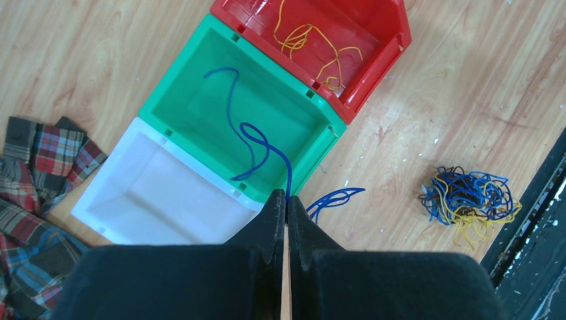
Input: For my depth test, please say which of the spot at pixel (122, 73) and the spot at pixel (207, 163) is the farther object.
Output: The spot at pixel (122, 73).
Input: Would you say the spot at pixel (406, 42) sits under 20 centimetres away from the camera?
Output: No.
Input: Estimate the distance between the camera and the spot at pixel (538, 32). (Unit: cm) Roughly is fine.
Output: 35 centimetres.
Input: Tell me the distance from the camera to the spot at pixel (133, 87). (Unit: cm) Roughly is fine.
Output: 35 centimetres.
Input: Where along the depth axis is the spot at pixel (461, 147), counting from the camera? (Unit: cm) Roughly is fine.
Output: 36 centimetres.
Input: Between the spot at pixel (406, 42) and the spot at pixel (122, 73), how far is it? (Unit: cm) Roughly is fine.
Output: 34 centimetres.
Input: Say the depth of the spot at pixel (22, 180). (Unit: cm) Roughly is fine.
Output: 34 centimetres.
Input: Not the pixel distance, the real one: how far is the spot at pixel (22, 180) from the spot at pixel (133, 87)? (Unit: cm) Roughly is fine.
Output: 17 centimetres.
